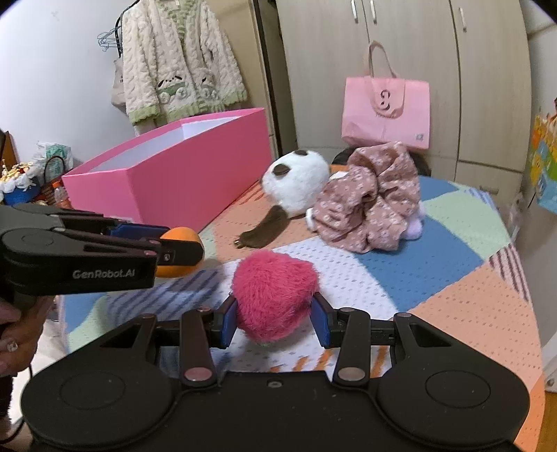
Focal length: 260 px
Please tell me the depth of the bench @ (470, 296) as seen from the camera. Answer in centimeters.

The bench @ (470, 296) sits about 16.5 cm away.

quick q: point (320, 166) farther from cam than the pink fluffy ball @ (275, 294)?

yes

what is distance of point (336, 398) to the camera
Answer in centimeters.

I'd say 5.0 cm.

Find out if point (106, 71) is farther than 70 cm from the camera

yes

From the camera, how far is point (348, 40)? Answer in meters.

0.728 m.

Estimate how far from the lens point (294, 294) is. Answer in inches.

Roughly 5.1 in from the viewpoint.

